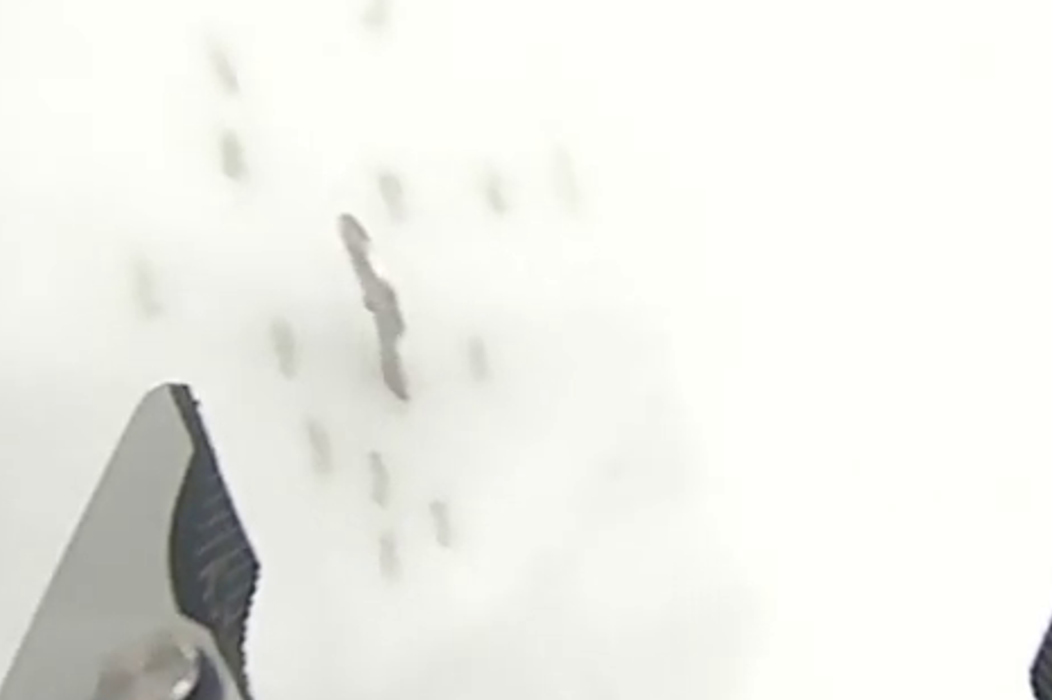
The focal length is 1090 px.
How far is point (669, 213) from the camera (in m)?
0.197
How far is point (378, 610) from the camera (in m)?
0.174
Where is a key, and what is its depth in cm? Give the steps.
Location: (373, 308)
Opposite edges: (352, 214), (408, 395)
Size in pixels = √((408 - 352)² + (395 - 214)²) = 189 px
Physical size ≈ 3.1 cm
Depth = focal length × physical size / size in pixels = 1090 × 3.1 / 189 = 17.9 cm
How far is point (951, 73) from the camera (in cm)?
22.5
